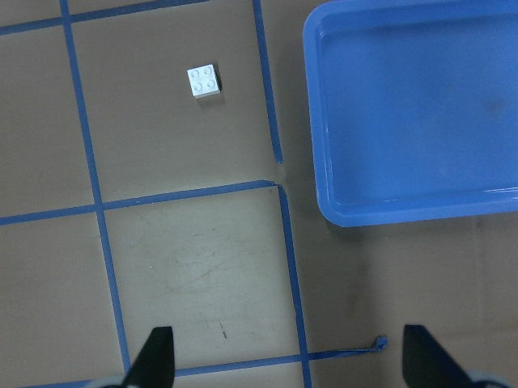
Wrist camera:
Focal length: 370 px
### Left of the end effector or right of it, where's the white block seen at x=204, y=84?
left

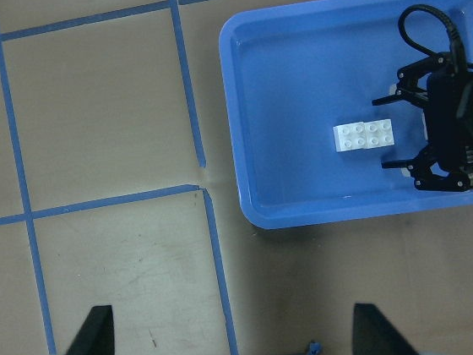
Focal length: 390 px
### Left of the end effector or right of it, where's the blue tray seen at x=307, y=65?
right

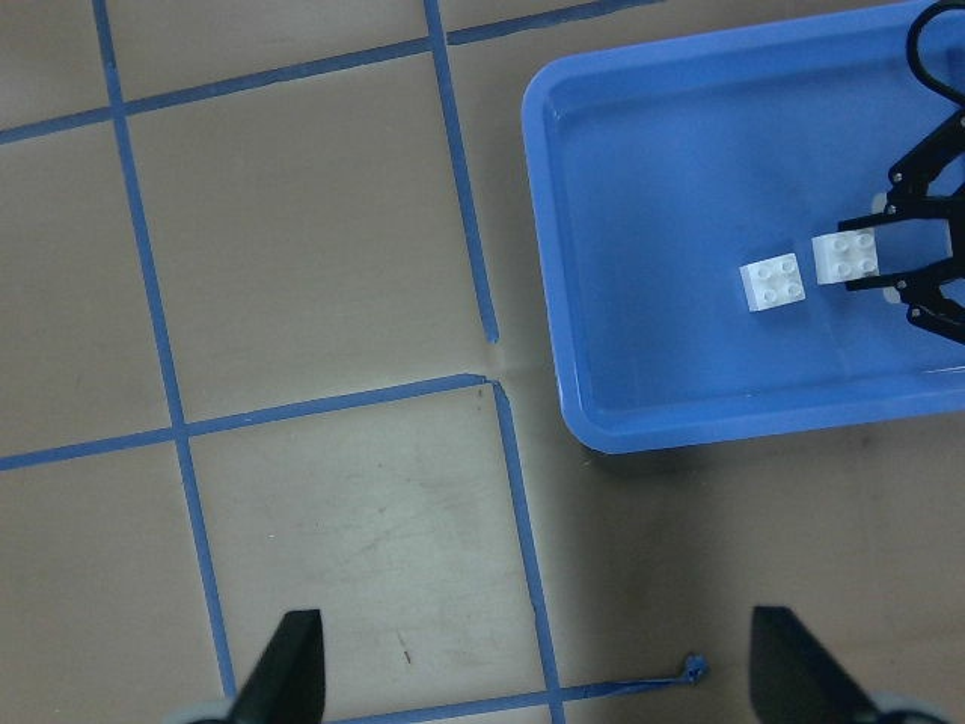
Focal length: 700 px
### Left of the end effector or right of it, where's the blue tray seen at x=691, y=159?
right

